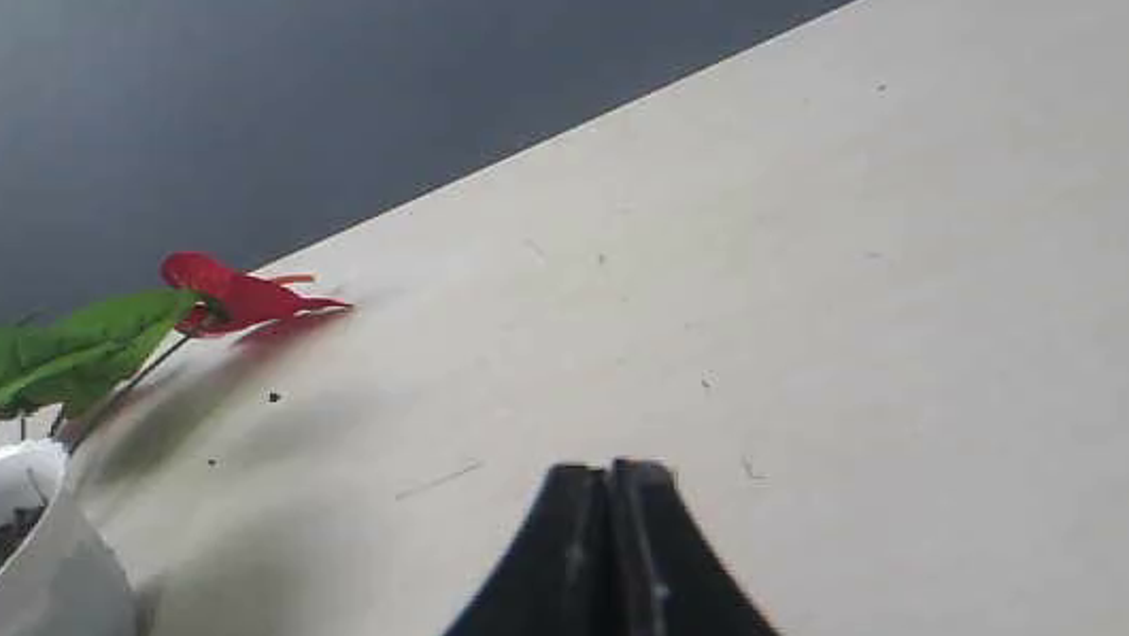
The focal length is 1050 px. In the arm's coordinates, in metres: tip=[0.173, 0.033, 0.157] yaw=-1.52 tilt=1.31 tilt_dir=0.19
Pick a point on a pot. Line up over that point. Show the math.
Pot: pixel (20, 622)
Where the gripper would land: below the image
Error right in the image ≈ -0.300 m
Error up in the image ≈ 0.153 m
Image right, in the arm's axes = (cos(yaw), sin(yaw)) = (cos(-1.52), sin(-1.52)) = (0.051, -0.999)
Image up, in the arm's axes = (-sin(yaw), cos(yaw)) = (0.999, 0.051)
Move = error right * image right + error up * image up = -0.300 * (0.051, -0.999) + 0.153 * (0.999, 0.051) = (0.138, 0.308) m
Target = tip + move = (0.173, 0.033) + (0.138, 0.308) = (0.311, 0.341) m
Distance to move = sqrt(0.138^2 + 0.308^2) = 0.338 m
Lined up before moving (within 0.02 m)? 0.338 >= 0.02, so no
